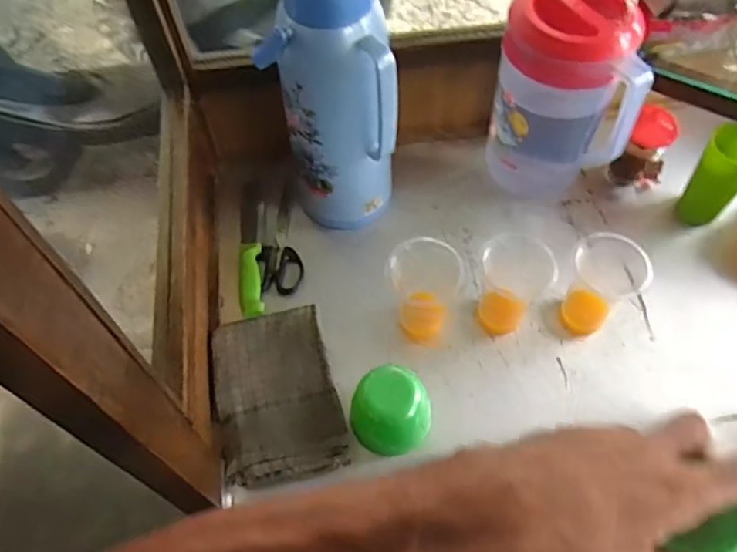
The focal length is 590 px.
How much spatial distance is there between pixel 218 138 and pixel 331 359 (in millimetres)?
391

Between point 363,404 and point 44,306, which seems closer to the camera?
point 44,306

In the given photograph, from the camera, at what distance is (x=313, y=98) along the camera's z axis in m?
0.678

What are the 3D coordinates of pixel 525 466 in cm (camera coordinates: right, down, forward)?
(7.8, 9.4, 28.9)

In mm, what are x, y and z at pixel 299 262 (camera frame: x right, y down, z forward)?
(-96, -18, 836)

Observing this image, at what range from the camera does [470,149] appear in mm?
930

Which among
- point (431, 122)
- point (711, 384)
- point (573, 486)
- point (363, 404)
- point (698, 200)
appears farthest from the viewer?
point (431, 122)

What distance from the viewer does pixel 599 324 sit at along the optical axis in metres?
0.758

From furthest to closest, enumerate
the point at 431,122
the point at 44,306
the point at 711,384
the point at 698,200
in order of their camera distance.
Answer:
the point at 431,122
the point at 698,200
the point at 711,384
the point at 44,306

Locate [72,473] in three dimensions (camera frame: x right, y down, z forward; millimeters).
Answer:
(-796, 535, 1608)

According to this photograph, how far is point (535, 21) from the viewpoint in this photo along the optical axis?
70.2cm

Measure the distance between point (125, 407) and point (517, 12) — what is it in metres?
0.614

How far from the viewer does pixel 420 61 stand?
0.859m

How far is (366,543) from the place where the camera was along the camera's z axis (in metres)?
0.272

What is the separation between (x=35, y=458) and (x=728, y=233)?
1.626 meters

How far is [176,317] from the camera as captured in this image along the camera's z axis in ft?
1.951

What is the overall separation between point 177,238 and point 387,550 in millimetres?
467

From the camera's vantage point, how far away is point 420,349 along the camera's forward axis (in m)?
0.762

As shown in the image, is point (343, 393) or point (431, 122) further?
point (431, 122)

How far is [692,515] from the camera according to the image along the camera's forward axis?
0.302 m

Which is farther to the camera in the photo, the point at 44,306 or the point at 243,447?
the point at 243,447

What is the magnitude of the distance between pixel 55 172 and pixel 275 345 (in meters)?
1.766

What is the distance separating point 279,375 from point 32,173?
178.2cm
